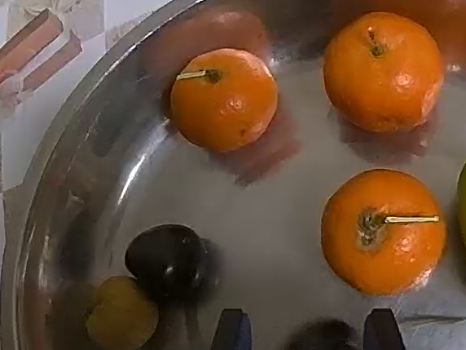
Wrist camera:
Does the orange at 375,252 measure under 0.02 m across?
Nope.
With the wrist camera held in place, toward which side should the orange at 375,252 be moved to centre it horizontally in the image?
Left.
